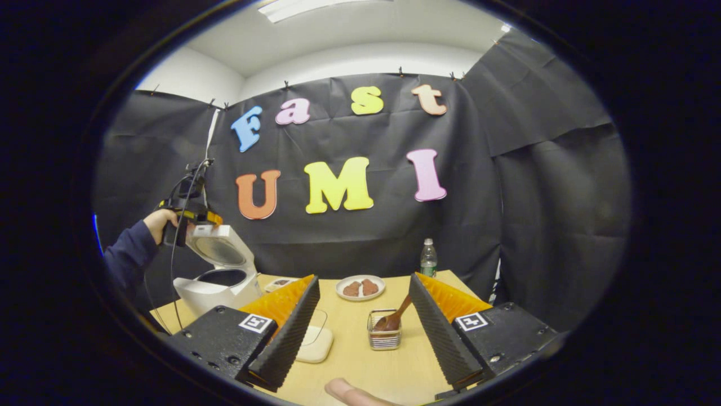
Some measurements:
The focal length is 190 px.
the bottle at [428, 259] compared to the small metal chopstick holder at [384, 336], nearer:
the small metal chopstick holder
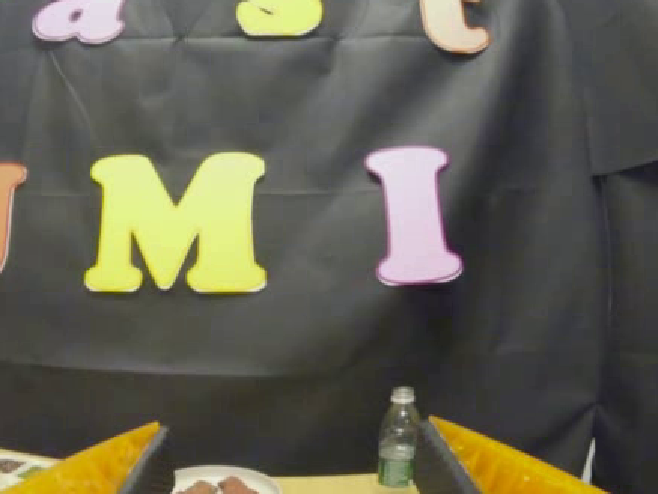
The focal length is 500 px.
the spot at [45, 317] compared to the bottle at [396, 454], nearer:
the bottle at [396, 454]
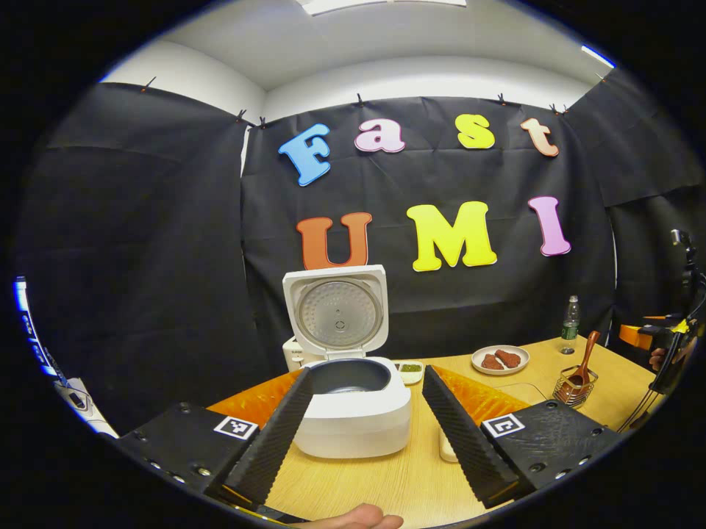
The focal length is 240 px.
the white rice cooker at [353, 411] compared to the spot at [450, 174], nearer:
the white rice cooker at [353, 411]
